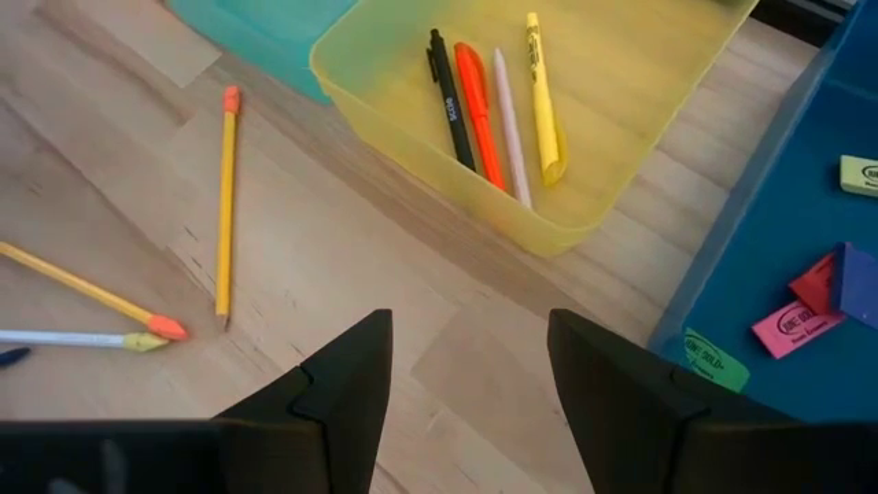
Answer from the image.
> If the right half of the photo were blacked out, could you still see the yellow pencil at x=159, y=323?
yes
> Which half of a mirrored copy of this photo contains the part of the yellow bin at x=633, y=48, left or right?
left
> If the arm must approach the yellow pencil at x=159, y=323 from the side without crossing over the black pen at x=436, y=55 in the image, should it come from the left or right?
left
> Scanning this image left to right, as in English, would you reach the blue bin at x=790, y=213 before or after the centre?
after
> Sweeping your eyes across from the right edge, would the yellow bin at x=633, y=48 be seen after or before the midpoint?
before
